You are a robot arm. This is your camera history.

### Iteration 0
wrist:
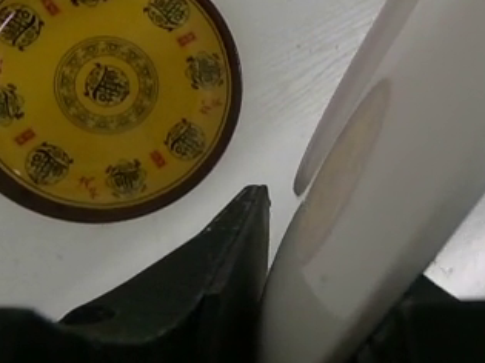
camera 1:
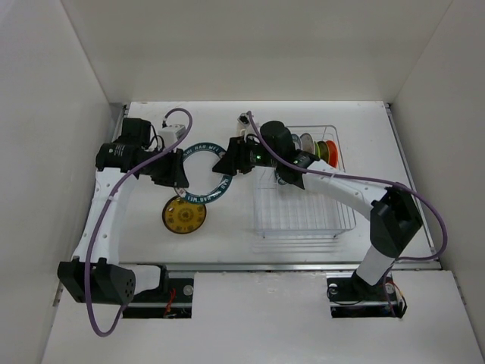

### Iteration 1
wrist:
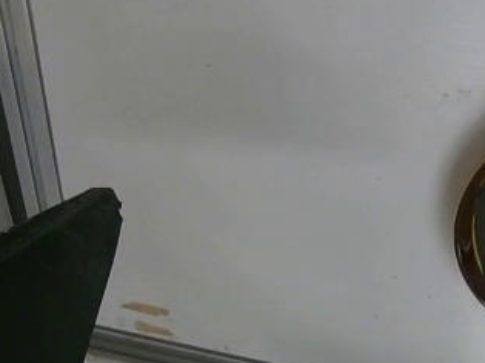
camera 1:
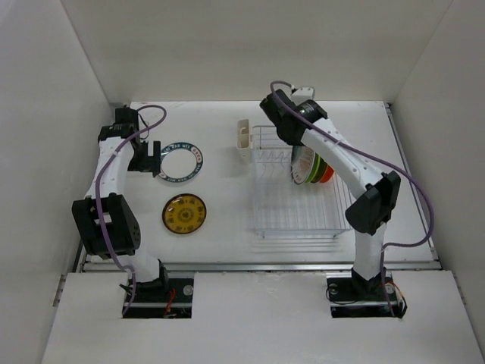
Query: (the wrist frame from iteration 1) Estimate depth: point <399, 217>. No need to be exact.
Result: It's roughly 303 mm from the lens.
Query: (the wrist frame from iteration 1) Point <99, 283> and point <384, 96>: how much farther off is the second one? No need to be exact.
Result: Point <384, 96> is farther by 120 mm.
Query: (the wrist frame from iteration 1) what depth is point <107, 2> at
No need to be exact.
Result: Approximately 280 mm.
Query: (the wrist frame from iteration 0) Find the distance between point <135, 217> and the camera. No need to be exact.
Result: The depth is 359 mm.
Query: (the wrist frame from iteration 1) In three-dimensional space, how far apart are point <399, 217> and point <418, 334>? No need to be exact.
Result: approx 85 mm
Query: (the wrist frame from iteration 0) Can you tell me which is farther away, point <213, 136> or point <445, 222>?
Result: Probably point <213, 136>.
